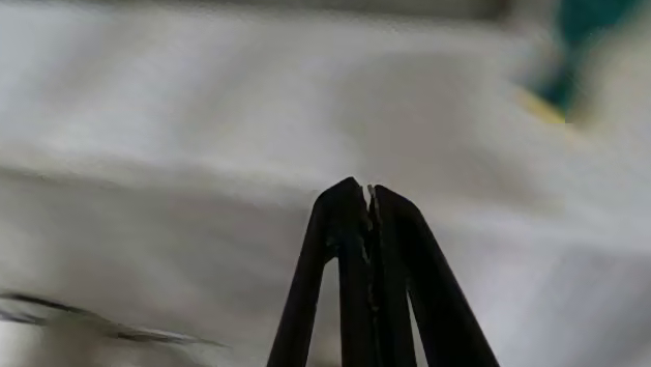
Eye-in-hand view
Query: From where this photo was taken, how far away is the point at (x=468, y=121)? Reply in plain English.
Result: Around 35.6 cm.
Query: What distance is the point at (x=462, y=227) from the camera at? Reply in plain English.
Result: Roughly 33.5 cm from the viewpoint.
Query: Between the point at (x=87, y=33) and the point at (x=521, y=250), how far is it? Reply in plain English.
Result: I'd say 27.7 cm.
Query: Looking at this photo, what's the depth of the point at (x=229, y=95)? Reply in plain English.
Result: Roughly 37.2 cm from the viewpoint.
Query: Now determine: the point at (x=87, y=33) or the point at (x=521, y=250), which is farther from the camera? Reply in plain English.
Result: The point at (x=87, y=33) is deeper.
